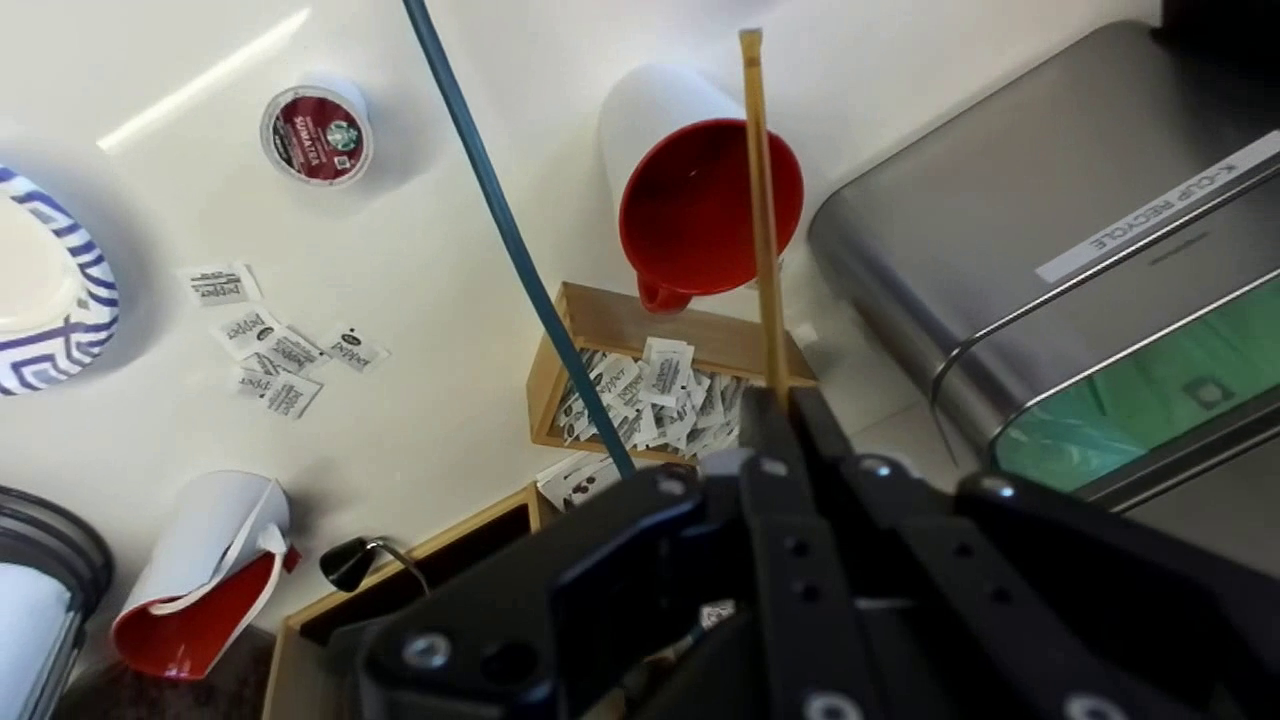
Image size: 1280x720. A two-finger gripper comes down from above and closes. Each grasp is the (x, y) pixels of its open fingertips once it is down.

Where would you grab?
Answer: [[249, 84], [394, 147]]

